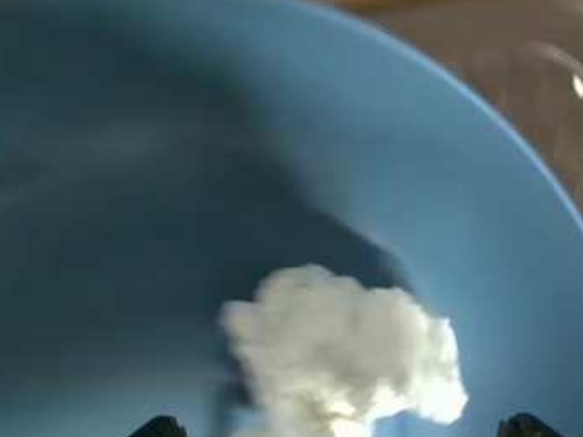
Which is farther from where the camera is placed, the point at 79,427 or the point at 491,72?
the point at 491,72

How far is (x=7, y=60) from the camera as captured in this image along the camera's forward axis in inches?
4.64

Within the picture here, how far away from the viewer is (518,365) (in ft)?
0.452

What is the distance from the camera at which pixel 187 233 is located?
0.153m

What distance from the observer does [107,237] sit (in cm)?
14.9

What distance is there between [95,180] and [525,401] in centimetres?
12.6

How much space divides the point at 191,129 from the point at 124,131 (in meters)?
0.017

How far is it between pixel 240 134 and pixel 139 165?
0.094 feet

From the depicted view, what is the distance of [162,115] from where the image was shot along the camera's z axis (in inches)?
5.59

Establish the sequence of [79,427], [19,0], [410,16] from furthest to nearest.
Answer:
[410,16]
[79,427]
[19,0]

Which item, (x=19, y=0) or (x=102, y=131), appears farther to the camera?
(x=102, y=131)

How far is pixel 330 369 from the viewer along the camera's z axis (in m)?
0.131

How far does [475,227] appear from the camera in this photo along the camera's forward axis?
13.6 cm

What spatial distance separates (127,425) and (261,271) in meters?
0.052

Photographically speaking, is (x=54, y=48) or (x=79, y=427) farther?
(x=79, y=427)

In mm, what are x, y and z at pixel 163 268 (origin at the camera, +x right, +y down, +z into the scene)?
(-33, 13, 150)

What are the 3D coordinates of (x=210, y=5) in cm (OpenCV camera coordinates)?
(-1.6, -4.2, 11.5)

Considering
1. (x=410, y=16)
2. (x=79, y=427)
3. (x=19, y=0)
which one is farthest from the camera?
(x=410, y=16)

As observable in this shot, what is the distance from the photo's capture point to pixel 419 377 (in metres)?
0.130

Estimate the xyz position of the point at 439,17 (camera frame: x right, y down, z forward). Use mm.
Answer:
(46, -62, 173)

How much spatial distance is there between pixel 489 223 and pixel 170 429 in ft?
0.283

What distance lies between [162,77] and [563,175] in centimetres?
12.9

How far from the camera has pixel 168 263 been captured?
0.151 metres
